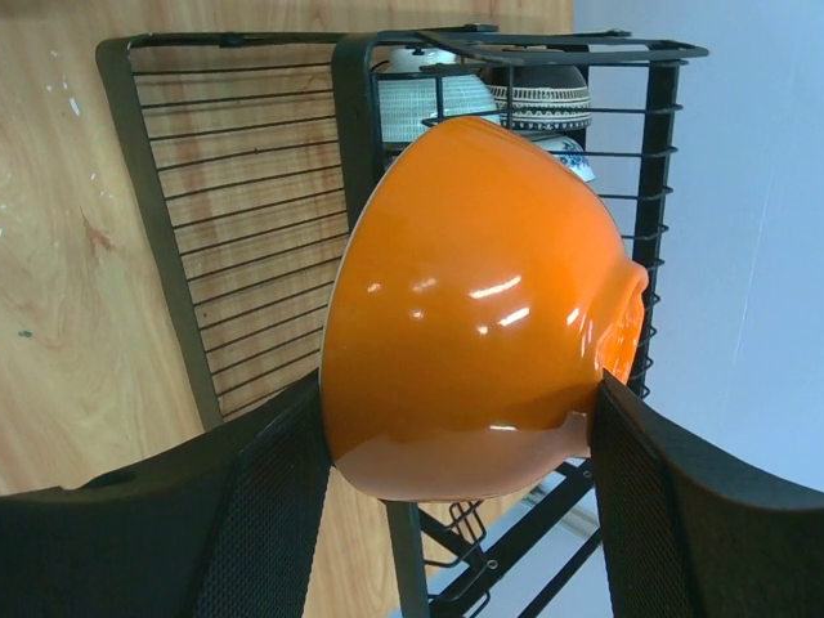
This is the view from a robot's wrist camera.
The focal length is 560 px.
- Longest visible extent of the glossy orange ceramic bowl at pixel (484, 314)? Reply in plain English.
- My estimate is 9 cm.
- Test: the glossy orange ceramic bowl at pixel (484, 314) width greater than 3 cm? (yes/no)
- yes
